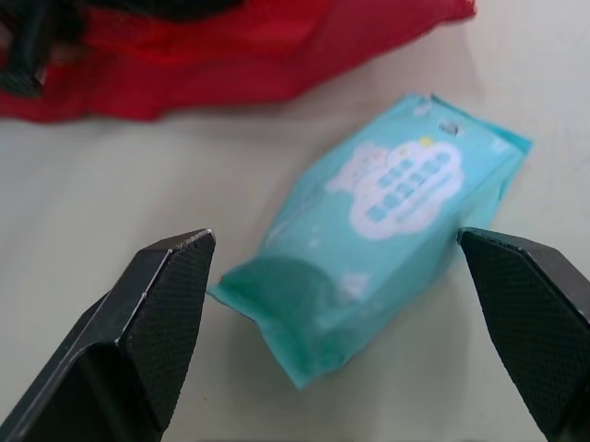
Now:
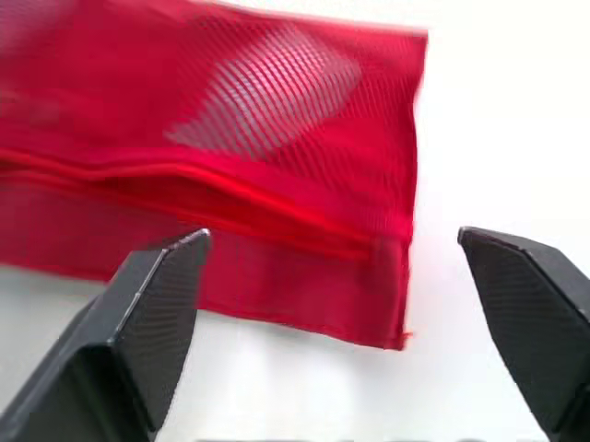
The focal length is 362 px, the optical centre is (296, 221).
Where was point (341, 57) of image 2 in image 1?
out of view
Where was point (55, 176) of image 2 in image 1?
out of view
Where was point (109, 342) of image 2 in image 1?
on the gripper
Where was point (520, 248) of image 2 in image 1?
on the gripper
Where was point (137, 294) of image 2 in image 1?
on the gripper
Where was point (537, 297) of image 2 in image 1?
on the gripper
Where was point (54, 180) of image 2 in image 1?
out of view
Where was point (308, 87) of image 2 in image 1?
out of view
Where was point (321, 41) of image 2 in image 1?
out of view
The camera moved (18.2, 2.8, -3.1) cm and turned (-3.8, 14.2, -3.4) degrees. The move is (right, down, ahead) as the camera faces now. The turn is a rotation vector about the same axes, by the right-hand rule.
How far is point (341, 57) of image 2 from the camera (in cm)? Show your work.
Match in image 1: out of view, so can't triangulate
Depth by eye ≈ 16.9 cm
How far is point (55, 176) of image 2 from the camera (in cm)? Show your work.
Match in image 1: out of view, so can't triangulate
Depth by eye ≈ 12.0 cm
